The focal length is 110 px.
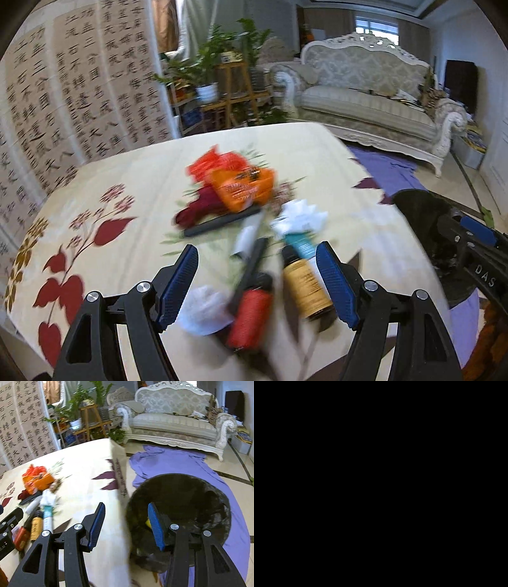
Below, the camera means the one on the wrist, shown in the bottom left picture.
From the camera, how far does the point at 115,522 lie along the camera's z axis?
16.6 cm

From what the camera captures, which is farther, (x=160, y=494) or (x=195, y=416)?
(x=195, y=416)

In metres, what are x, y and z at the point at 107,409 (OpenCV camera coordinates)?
(-0.260, -1.001, 1.273)

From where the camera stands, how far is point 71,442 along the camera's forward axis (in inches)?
57.90

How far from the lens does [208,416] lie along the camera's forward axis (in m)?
1.227

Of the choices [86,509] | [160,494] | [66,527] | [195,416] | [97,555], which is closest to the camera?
[97,555]

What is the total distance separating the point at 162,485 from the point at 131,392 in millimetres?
4494

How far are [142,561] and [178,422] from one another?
156.0 centimetres

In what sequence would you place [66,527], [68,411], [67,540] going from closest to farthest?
[67,540]
[66,527]
[68,411]

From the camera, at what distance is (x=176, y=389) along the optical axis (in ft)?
4.553

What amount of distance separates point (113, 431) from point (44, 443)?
3.389ft

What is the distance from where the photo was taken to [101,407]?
120.4 cm

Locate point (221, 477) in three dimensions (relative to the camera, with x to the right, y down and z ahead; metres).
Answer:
(1.143, -0.063, 1.016)

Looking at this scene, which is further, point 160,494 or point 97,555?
point 160,494

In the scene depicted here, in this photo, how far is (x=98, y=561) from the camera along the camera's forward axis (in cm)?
12.2

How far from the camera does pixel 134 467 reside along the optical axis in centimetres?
132.1

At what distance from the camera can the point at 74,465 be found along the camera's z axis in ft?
1.003

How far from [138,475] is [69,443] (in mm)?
1126

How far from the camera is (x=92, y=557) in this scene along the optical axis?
127mm

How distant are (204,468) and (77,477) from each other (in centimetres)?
139.4

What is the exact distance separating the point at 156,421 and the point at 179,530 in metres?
1.598

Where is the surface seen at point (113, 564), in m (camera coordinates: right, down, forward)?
(-0.018, 0.104, 0.120)

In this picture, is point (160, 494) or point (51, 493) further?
point (160, 494)
